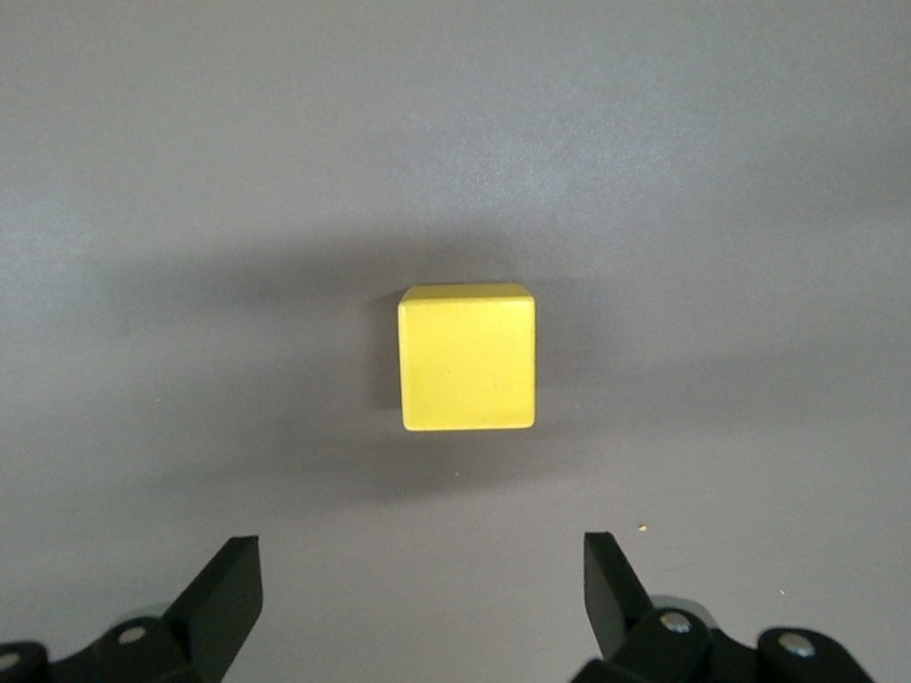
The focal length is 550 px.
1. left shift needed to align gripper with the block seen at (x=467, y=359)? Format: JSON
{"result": false}
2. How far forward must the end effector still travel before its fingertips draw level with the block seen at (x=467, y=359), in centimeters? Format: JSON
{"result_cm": 4.3}
